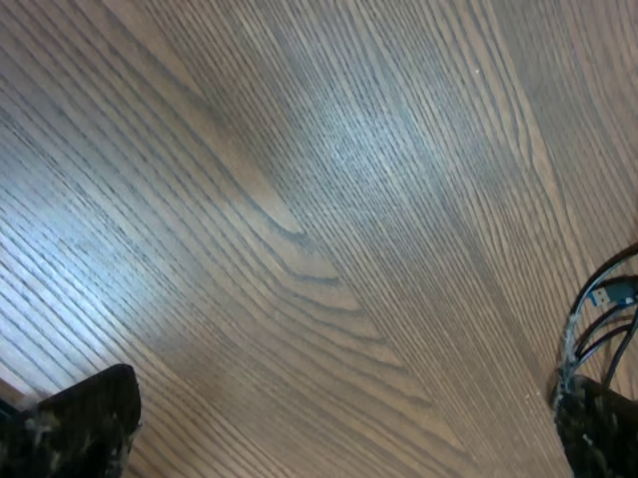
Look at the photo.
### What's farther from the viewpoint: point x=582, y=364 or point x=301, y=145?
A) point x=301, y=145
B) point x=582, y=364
B

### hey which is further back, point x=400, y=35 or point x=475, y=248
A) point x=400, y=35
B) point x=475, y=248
B

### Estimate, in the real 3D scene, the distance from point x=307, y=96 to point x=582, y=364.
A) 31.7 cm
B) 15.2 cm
A

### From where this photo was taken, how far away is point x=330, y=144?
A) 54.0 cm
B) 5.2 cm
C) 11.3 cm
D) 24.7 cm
D

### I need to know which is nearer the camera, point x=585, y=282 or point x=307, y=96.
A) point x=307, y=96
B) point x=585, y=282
A

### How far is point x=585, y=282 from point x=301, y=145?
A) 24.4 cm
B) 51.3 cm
A

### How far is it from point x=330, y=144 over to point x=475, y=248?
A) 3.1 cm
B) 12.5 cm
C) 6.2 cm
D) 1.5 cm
B

